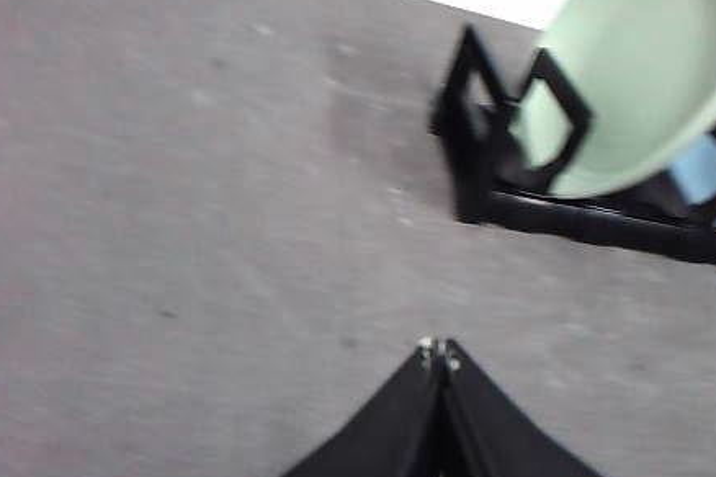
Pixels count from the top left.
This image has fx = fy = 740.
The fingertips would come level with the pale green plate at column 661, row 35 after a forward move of 14.3 in.
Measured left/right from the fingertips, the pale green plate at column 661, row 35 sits 5.5 in right.
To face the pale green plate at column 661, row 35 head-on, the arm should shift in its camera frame up.
